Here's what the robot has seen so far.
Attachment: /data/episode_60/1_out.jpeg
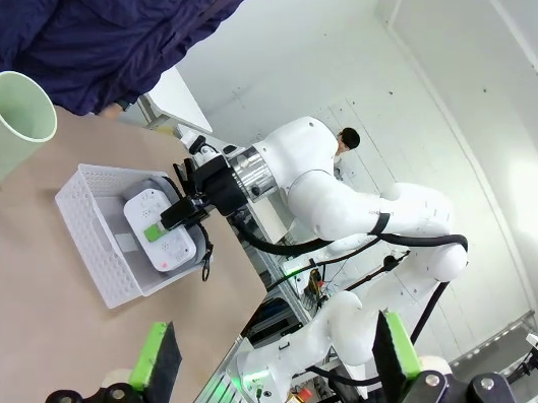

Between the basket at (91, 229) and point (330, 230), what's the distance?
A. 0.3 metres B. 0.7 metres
A
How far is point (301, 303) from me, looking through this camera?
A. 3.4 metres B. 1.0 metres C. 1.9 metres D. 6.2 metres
C
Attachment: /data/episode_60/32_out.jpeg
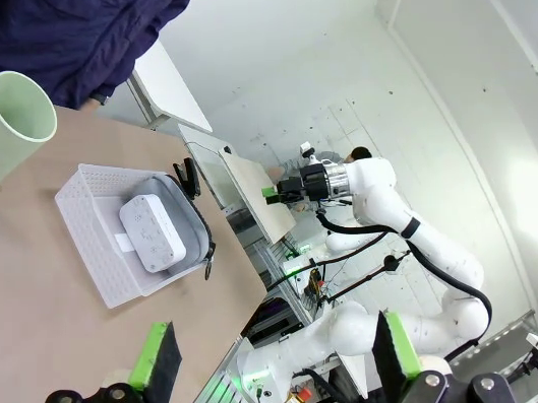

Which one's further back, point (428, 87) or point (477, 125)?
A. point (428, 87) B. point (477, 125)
A
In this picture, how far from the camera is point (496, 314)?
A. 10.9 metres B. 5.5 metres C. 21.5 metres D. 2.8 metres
D
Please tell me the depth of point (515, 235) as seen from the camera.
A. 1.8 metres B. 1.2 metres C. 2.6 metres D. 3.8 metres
C
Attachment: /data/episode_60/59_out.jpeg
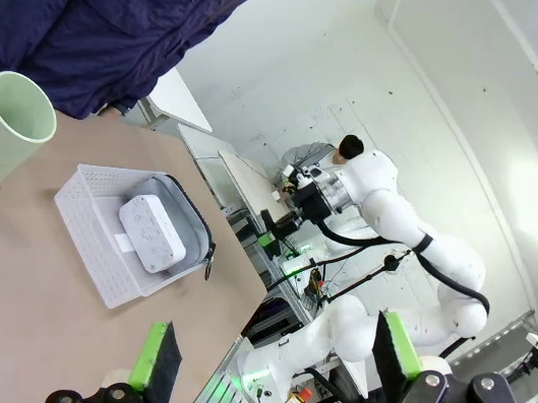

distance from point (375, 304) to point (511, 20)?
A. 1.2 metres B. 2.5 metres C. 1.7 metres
B
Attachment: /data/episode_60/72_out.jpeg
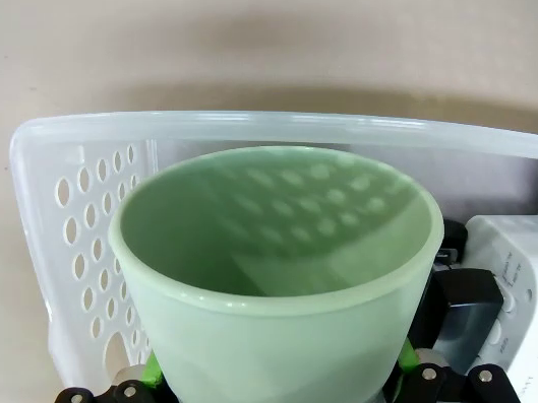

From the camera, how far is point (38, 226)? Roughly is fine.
0.1 metres.
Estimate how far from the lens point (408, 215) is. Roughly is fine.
0.1 metres.
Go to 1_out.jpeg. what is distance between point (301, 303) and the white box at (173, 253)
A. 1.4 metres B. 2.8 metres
A
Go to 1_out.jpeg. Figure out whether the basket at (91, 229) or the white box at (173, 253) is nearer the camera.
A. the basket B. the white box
A
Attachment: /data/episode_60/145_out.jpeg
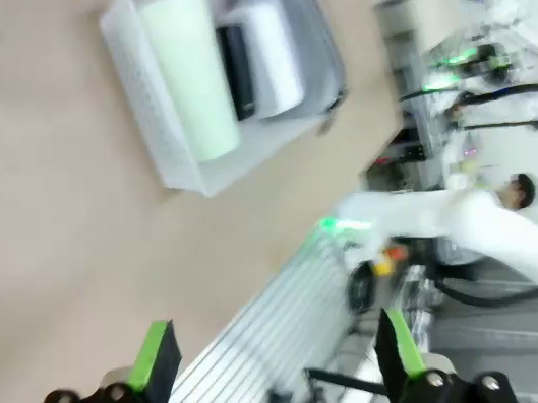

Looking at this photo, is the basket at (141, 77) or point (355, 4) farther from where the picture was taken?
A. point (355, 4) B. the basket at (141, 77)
A
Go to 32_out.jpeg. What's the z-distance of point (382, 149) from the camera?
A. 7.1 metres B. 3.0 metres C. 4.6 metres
B
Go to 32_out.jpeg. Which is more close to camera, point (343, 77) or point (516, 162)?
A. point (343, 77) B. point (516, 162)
B
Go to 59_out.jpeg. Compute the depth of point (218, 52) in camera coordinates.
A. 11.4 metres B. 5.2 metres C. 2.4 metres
C
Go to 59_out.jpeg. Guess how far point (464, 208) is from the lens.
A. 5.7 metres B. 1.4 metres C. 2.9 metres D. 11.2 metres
C
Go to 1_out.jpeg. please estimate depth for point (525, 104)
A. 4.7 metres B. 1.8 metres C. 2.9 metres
B
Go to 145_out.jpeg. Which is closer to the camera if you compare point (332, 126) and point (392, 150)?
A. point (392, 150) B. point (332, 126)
B
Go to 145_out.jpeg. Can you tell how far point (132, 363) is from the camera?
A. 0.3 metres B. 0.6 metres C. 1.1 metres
A
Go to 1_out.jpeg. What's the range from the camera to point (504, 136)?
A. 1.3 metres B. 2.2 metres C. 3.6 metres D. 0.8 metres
B
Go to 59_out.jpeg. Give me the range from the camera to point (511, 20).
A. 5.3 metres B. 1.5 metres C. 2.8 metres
B
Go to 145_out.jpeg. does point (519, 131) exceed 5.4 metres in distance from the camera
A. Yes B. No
B
